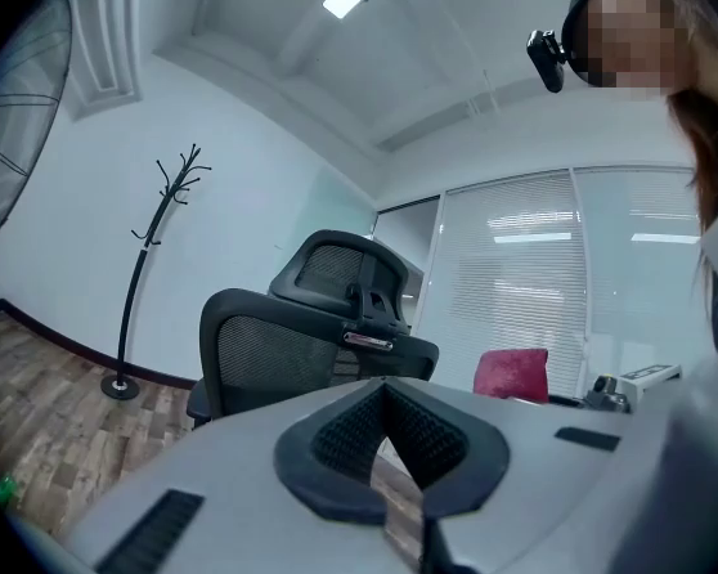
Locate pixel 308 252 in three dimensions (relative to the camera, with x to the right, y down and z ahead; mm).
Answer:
(-113, -75, 423)

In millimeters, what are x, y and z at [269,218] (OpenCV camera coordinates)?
(-800, -599, 1605)

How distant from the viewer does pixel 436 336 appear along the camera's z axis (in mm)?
1323

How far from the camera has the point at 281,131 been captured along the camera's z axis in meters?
1.571

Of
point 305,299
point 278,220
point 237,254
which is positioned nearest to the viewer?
point 305,299

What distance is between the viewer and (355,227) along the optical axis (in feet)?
7.104

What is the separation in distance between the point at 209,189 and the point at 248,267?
0.718 m

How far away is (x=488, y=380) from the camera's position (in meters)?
0.181

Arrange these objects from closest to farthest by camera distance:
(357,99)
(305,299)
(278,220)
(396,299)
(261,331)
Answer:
(261,331)
(305,299)
(396,299)
(278,220)
(357,99)

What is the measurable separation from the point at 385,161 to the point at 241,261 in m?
2.392

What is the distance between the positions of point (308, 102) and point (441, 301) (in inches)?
105.03

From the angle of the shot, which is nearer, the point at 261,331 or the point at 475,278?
the point at 261,331

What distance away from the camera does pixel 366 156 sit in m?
2.360

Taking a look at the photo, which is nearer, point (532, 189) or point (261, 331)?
point (261, 331)

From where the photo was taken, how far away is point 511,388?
0.156 metres

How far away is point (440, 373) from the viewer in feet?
3.988

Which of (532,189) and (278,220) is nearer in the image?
(532,189)

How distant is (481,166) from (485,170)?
0.238 ft

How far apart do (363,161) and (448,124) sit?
4.032ft

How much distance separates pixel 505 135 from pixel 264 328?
7.805 ft

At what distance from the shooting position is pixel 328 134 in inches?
77.80

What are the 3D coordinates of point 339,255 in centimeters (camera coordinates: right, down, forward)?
(-4.5, -7.0, 43.0)

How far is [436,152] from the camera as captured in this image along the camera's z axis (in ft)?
6.186
